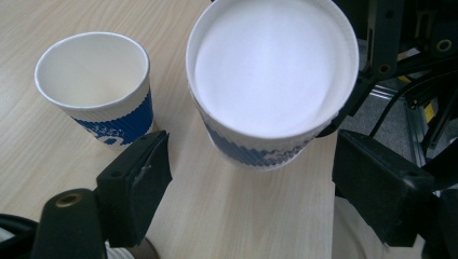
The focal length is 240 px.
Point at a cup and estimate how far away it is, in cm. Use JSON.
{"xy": [93, 68], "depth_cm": 21.3}
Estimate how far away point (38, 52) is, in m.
0.289
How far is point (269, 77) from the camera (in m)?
0.076
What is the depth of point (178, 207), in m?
0.221
